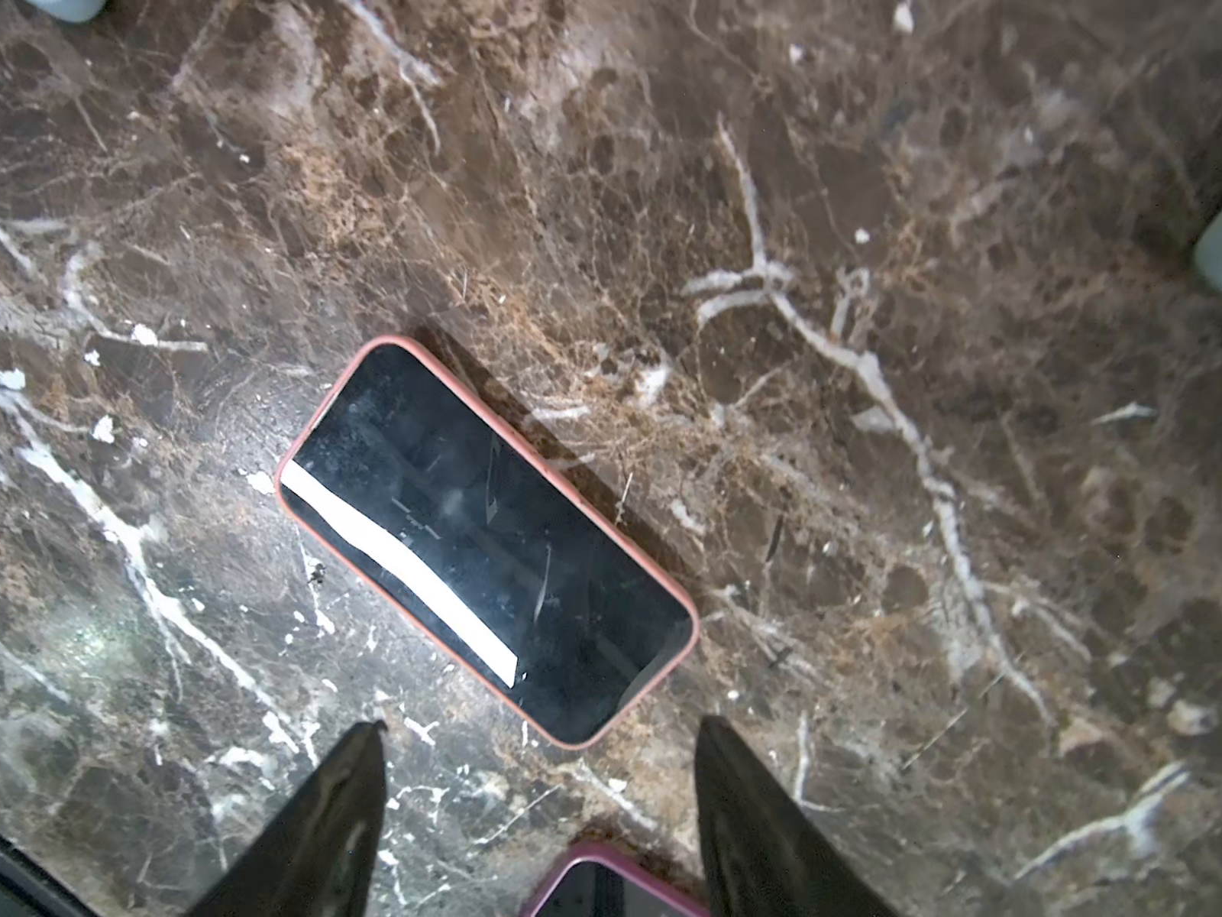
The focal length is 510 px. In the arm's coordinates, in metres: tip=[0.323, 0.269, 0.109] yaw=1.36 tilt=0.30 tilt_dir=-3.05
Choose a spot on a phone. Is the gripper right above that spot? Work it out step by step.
Phone: pixel (487, 539)
Spot straight below the gripper: (555, 559)
Gap right in the image ≈ -0.024 m
Gap up in the image ≈ 0.006 m
Image right, in the arm's axes = (cos(yaw), sin(yaw)) = (cos(1.36), sin(1.36)) = (0.209, 0.978)
Image up, in the arm's axes = (-sin(yaw), cos(yaw)) = (-0.978, 0.209)
Move = gap right × image right + gap up × image up = -0.024 × (0.209, 0.978) + 0.006 × (-0.978, 0.209) = (-0.011, -0.022) m
Target = tip + move = (0.323, 0.269) + (-0.011, -0.022) = (0.312, 0.247) m
Length of the move = √((-0.011)² + (-0.022)²) = 0.025 m
Lined up (within 0.02 m)? 0.025 ≥ 0.02, so no
